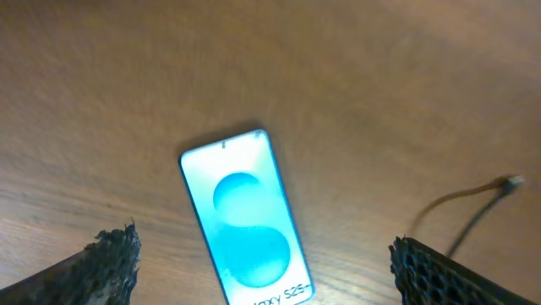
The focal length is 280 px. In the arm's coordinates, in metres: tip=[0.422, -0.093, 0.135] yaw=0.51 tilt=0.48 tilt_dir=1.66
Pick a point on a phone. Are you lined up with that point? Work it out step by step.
Phone: at (228, 169)
Where the gripper would land: (235, 191)
Offset right in the picture ≈ -0.006 m
Offset up in the picture ≈ 0.018 m
Picture right, in the arm's axes = (cos(yaw), sin(yaw)) = (cos(0.51), sin(0.51)) = (0.873, 0.488)
Picture up, in the arm's axes = (-sin(yaw), cos(yaw)) = (-0.488, 0.873)
Move = offset right × picture right + offset up × picture up = -0.006 × (0.873, 0.488) + 0.018 × (-0.488, 0.873) = (-0.014, 0.013) m
Target = tip + move = (0.422, -0.093) + (-0.014, 0.013) = (0.408, -0.080) m
Distance to move = √((-0.014)² + 0.013²) = 0.019 m
Lined up (within 0.02 m)? 0.019 < 0.02, so yes
